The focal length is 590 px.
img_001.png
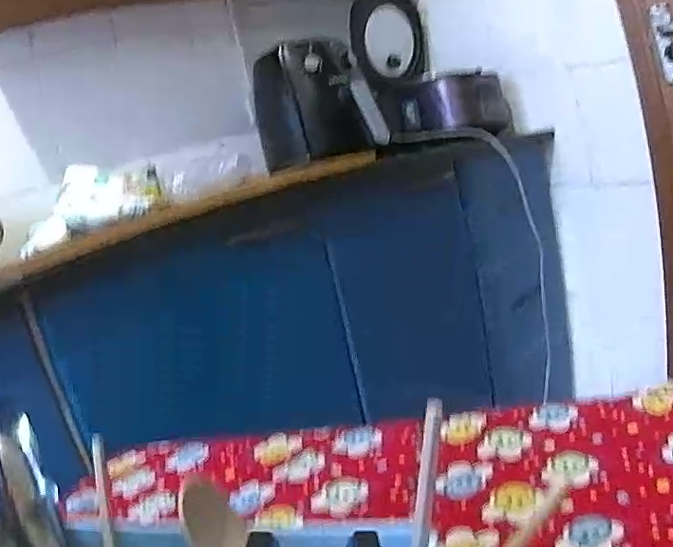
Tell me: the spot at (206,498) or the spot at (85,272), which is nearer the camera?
The spot at (206,498)
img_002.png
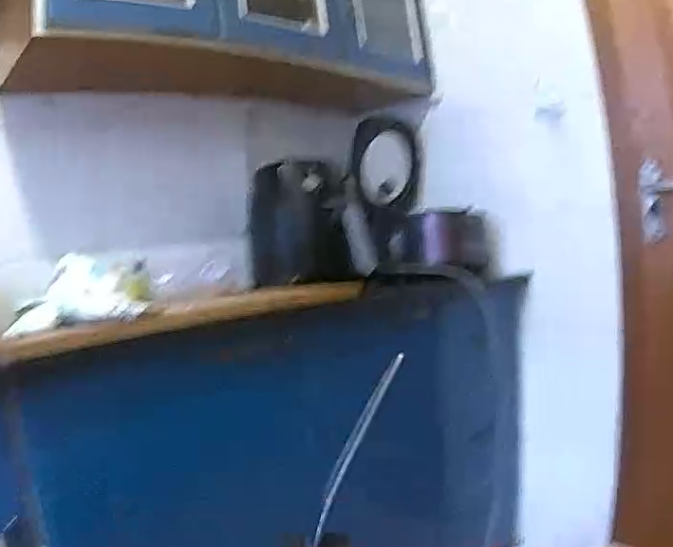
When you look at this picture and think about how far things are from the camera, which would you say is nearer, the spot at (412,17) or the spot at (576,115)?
The spot at (576,115)
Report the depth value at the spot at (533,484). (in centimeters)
Approx. 148.9 cm
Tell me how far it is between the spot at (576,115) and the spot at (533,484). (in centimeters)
Approx. 100.3 cm
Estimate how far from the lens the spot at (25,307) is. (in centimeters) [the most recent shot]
Approx. 100.1 cm
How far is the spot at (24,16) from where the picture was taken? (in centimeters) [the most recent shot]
Approx. 90.2 cm
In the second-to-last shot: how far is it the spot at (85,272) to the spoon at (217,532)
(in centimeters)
Approx. 58.3 cm
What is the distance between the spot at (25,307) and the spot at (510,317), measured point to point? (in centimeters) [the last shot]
Approx. 114.3 cm
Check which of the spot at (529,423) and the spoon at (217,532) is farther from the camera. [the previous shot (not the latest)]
The spot at (529,423)
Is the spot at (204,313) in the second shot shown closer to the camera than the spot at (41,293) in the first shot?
No
